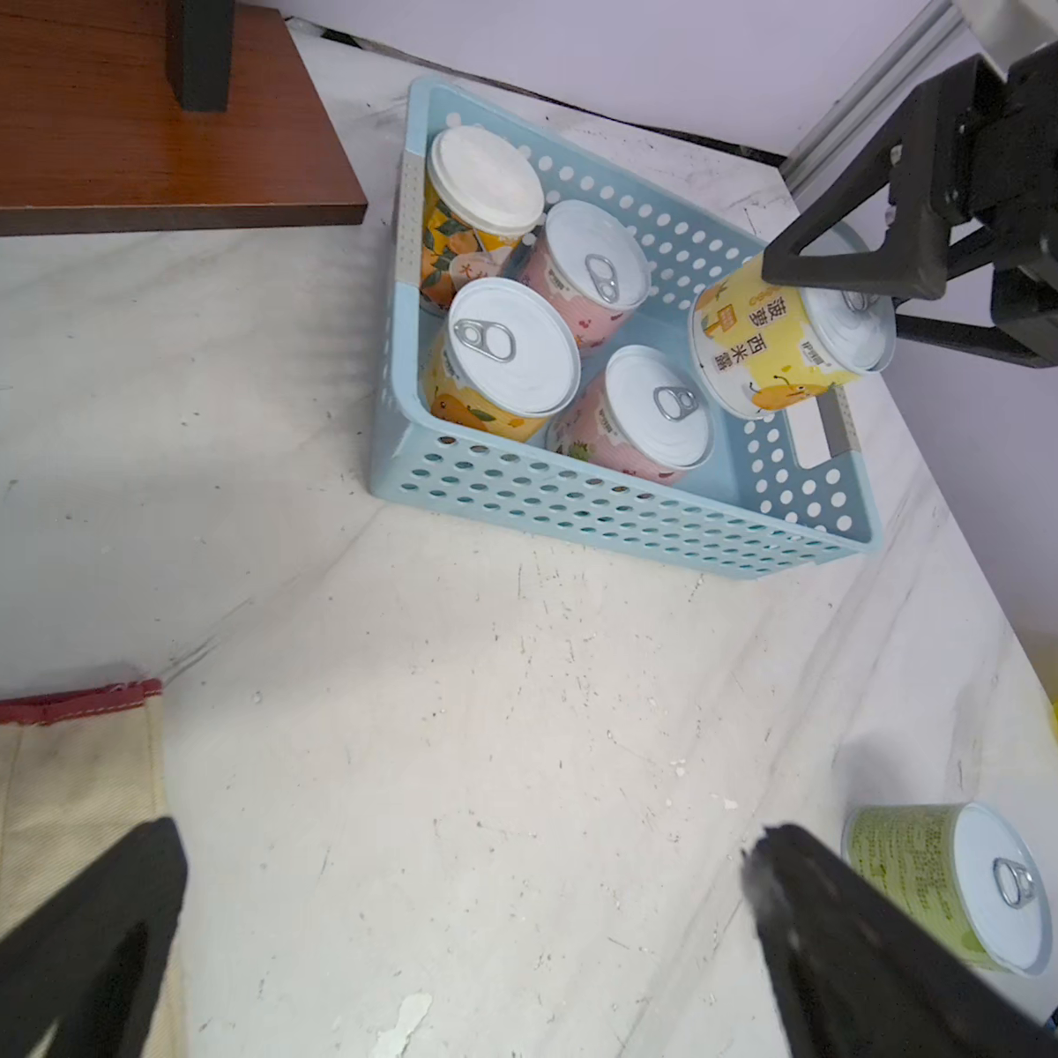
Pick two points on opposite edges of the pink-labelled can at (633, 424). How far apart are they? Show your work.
True size ≈ 6.8 cm
Opposite edges: (588, 386), (687, 470)
Apparent size = sqrt((687 - 588)^2 + (470 - 386)^2) = 130 px
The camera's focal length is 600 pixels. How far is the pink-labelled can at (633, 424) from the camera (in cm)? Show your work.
Distance = focal length * true size / apparent size = 600 * 6.8 / 130 = 31.4 cm
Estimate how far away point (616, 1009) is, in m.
0.264
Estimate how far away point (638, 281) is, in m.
0.365
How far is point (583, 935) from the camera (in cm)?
26.9
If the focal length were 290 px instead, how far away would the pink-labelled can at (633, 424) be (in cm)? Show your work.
Distance = focal length * true size / apparent size = 290 * 6.8 / 130 = 15.2 cm
